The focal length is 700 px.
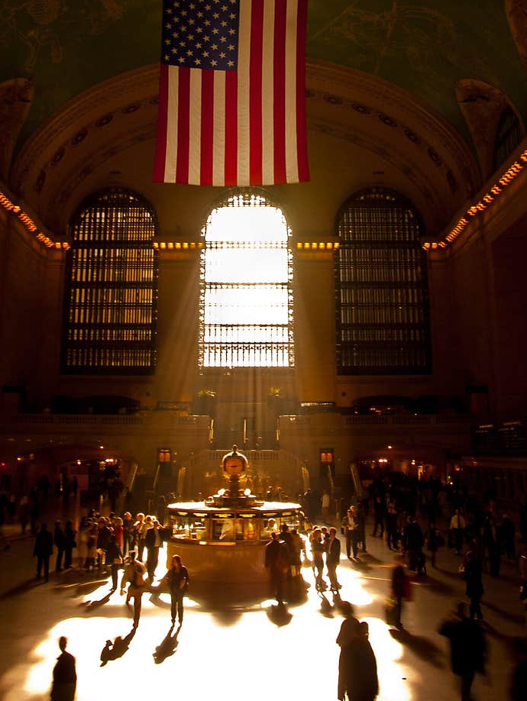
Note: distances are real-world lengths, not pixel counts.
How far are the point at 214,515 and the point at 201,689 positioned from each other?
18.6ft

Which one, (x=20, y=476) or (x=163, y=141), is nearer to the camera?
(x=163, y=141)

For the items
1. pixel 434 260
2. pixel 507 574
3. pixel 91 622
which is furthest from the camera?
pixel 434 260

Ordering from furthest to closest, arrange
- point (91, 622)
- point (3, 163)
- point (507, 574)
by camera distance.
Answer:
point (3, 163) > point (507, 574) > point (91, 622)

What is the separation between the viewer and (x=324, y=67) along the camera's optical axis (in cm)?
2653

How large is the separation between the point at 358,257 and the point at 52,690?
27.1 m

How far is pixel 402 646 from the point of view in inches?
315

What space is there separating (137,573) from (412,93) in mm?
22668

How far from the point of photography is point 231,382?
29.9m

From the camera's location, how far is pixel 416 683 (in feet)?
22.0

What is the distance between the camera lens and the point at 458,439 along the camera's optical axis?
81.6 feet

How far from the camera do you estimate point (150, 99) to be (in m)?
28.1

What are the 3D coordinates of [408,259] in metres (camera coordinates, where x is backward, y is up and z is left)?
(-30.89, 4.05, -6.42)

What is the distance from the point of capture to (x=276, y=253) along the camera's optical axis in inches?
1241

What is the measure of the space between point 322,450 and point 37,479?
10707 millimetres

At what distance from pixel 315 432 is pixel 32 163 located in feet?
48.1

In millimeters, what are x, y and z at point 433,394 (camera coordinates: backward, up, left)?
(-29394, -1828, -7117)

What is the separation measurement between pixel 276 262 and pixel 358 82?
28.0ft

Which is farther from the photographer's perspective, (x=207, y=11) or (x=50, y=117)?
(x=50, y=117)

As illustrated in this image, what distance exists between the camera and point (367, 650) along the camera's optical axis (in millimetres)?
5351

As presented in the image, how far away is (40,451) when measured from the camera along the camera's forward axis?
2627 cm

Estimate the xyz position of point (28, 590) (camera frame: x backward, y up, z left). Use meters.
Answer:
(-10.91, -3.72, 3.64)

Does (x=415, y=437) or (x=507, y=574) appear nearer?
(x=507, y=574)
